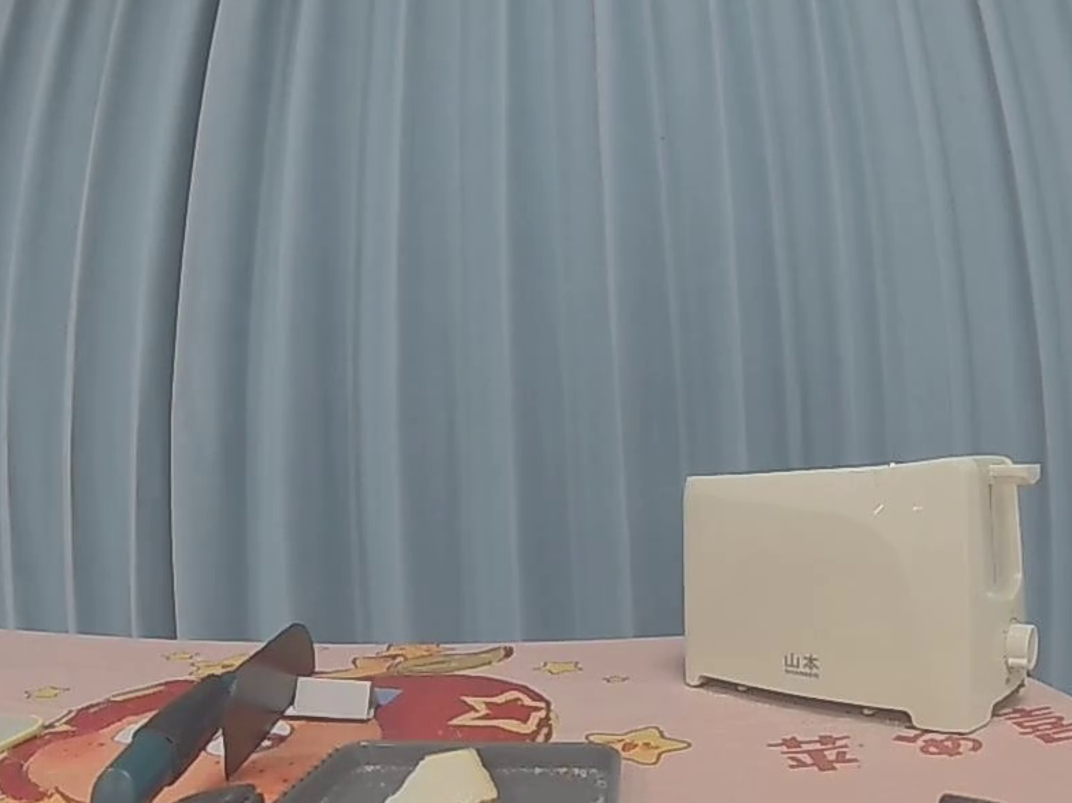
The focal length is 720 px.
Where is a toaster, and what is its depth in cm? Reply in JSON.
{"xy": [874, 588], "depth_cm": 41.2}
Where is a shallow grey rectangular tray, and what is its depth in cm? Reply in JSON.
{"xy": [555, 794], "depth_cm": 33.4}
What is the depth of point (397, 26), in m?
1.24
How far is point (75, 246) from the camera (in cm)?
123.8
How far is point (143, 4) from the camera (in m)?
1.27
